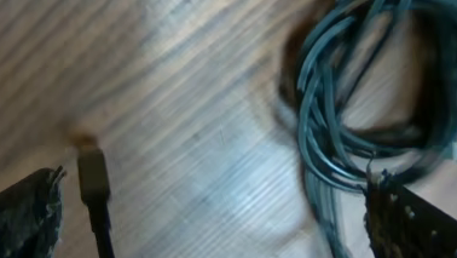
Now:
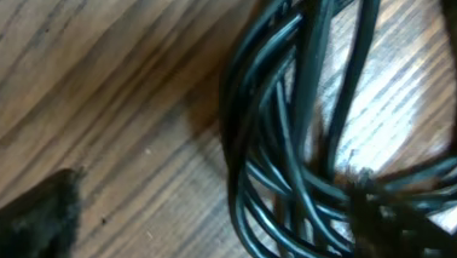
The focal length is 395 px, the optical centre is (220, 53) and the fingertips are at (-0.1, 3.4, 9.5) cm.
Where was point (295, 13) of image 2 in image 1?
[351, 16]
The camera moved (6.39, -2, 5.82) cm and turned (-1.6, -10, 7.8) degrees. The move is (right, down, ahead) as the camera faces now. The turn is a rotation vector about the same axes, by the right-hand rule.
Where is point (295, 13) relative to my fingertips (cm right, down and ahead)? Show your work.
Same point in image 1: (351, 16)
Lens distortion: small
Without the rotation = (351, 16) rotated by (1.6, 10, -7.8) degrees = (426, -22)
Disparity in x = 426 - 295 = 131 px
Pixels from centre = 426 - 220 = 206 px
Depth = (focal length × move right - pixels from centre × move ahead) / disparity = (395 × 6.39 - 206 × 5.82) / 131 = (2524.05 - 1198.92) / 131 = 1325.13 / 131 = 10.1 cm
Right of the camera = (x - centre x) × depth / focal length = (295 - 220) × 10.1 / 395 = 1.9 cm
Down from the camera = (y - centre y) × depth / focal length = (13 - 53) × 10.1 / 395 = -1.0 cm
From the fingertips = (right, down, depth) - fingertips = (1.9, -1.0, 10.1) - (-0.1, 3.4, 9.5) = (2.0, -4.4, 0.6) cm
Between the fingers? no
